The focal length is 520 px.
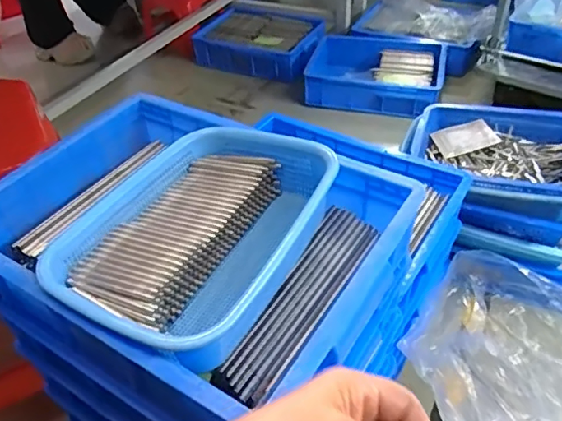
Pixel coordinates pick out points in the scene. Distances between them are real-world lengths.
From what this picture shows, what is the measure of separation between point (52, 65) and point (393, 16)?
1267 millimetres

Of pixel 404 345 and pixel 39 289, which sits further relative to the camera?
pixel 404 345

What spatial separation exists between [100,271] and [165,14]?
1.765 meters

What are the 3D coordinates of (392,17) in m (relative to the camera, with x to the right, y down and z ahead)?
(0.408, -0.705, 1.898)

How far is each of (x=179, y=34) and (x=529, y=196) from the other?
1281 millimetres

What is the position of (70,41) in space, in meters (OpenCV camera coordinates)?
(-0.746, -0.599, 1.805)

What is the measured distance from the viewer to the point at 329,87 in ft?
5.073

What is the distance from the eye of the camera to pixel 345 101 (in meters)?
1.562

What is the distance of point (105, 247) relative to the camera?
19.81 inches

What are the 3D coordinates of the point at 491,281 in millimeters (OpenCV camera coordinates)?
(415, 140, 1032)

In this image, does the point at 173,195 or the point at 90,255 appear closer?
the point at 90,255

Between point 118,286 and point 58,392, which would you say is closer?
point 118,286

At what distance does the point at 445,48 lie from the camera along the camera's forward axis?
164.1cm

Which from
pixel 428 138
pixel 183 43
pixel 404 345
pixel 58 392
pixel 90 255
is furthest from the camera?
pixel 183 43

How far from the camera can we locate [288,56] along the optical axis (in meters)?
1.697

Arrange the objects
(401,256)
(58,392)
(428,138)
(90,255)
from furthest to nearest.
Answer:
(428,138) → (58,392) → (401,256) → (90,255)

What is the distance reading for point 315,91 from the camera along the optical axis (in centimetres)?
156.1

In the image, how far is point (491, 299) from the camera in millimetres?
1008

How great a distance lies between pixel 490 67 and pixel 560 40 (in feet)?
0.586

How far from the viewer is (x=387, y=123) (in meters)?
1.540

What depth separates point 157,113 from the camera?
0.671 meters

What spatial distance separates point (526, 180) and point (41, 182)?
2.560 ft

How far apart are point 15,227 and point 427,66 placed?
137.3 cm
